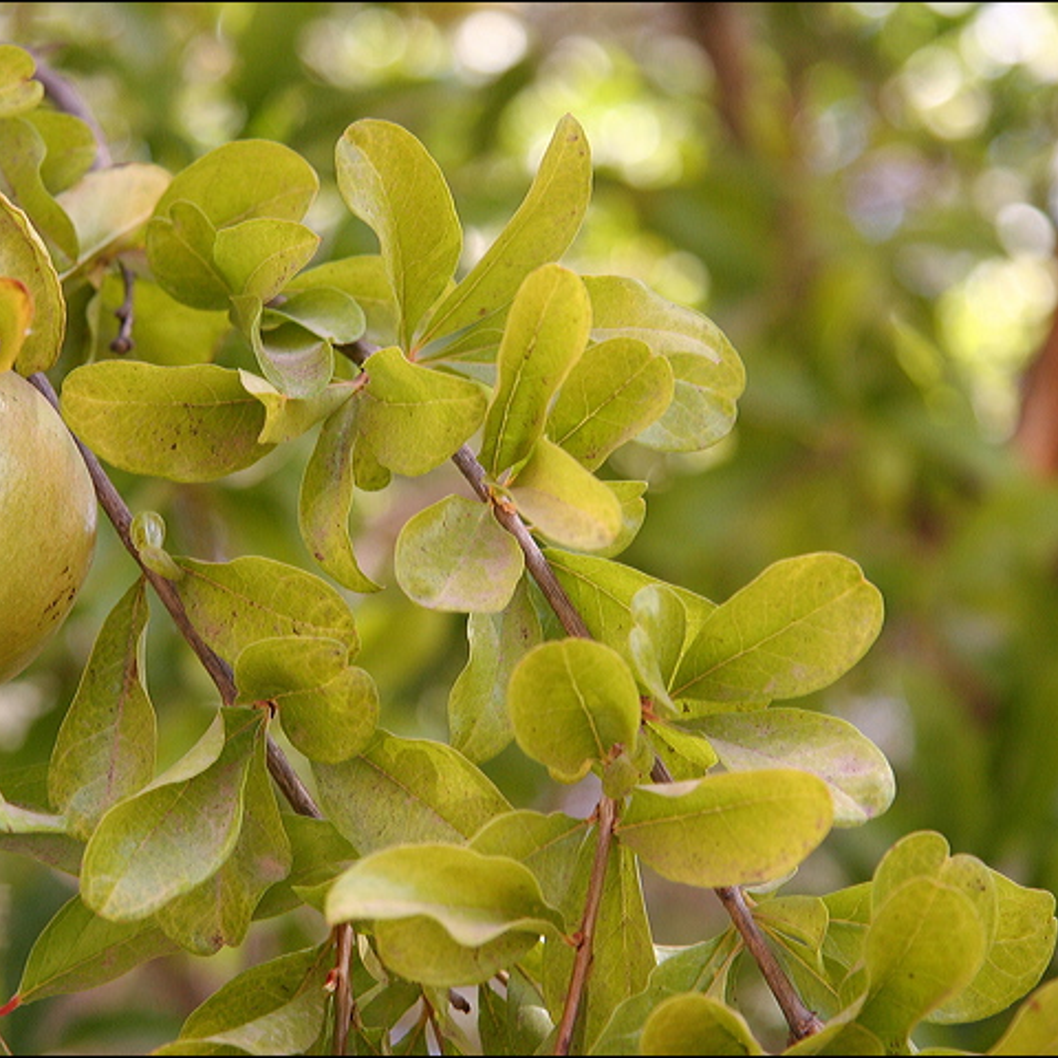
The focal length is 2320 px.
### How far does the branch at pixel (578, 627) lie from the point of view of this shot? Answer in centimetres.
The camera is 41 centimetres from the branch at pixel (578, 627).

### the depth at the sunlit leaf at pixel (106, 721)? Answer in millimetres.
Roughly 422 millimetres.

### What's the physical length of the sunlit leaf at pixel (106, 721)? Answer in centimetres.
around 5 centimetres

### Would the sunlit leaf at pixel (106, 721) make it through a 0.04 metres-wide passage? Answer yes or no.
Yes

